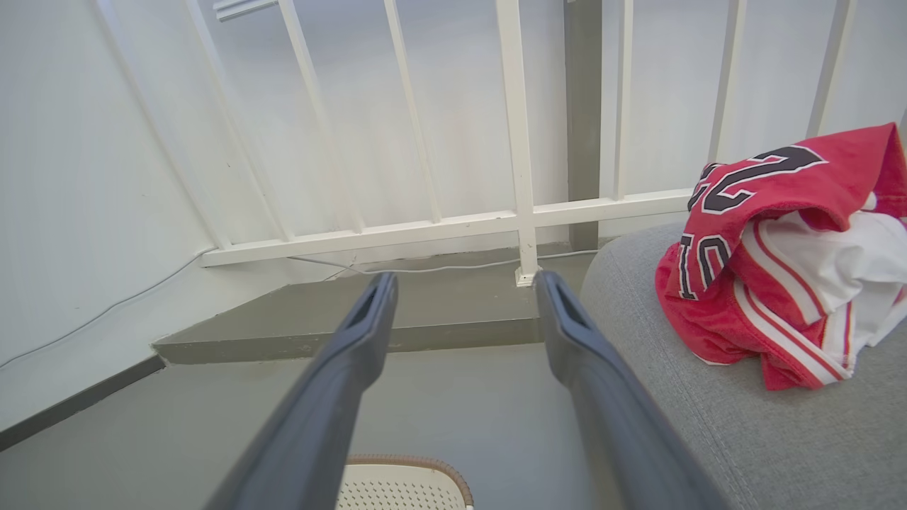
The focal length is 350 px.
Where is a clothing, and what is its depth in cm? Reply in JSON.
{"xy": [782, 271], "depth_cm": 22.5}
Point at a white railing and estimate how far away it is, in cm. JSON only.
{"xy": [640, 204], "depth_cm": 74.3}
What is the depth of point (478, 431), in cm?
61.9
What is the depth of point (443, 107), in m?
0.932
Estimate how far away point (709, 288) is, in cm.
27.9
